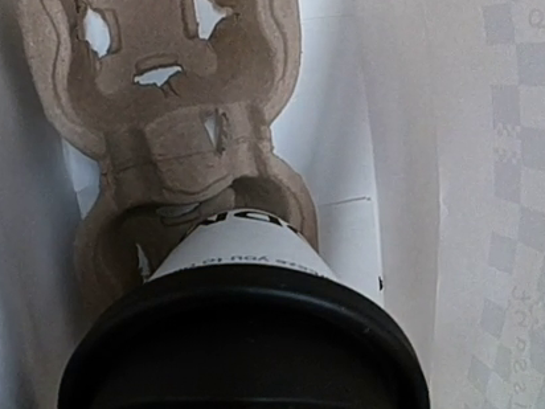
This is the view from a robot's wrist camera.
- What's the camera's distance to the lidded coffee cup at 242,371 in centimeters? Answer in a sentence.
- The camera sees the lidded coffee cup at 242,371 at a depth of 7.5 cm.
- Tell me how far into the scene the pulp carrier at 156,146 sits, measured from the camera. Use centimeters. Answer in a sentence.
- The depth at the pulp carrier at 156,146 is 16.7 cm.
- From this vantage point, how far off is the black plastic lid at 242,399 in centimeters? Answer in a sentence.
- The camera sees the black plastic lid at 242,399 at a depth of 6.9 cm.
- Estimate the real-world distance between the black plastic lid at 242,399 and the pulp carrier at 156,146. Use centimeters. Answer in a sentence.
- The direct distance between the black plastic lid at 242,399 and the pulp carrier at 156,146 works out to 11.9 cm.
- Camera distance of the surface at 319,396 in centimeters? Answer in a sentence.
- Seen from the camera, the surface at 319,396 lies at a depth of 7.2 cm.
